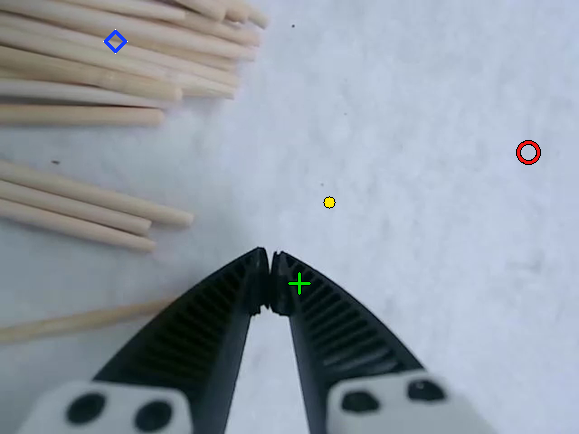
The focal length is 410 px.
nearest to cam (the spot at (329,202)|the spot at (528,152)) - the spot at (329,202)
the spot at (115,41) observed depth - 148 mm
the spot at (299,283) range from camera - 121 mm
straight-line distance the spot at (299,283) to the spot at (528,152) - 147 mm
